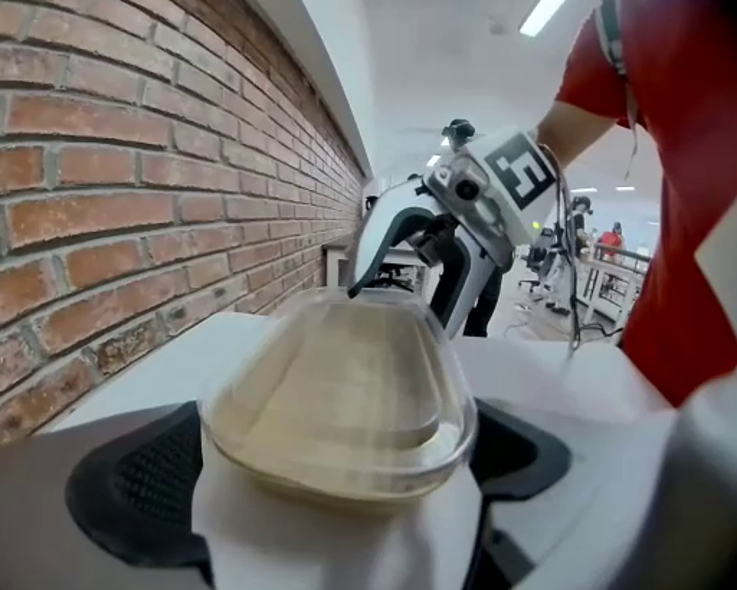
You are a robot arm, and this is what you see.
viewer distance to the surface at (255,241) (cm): 50.5
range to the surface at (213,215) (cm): 34.7
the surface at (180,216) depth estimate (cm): 26.9
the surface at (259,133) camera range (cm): 44.7
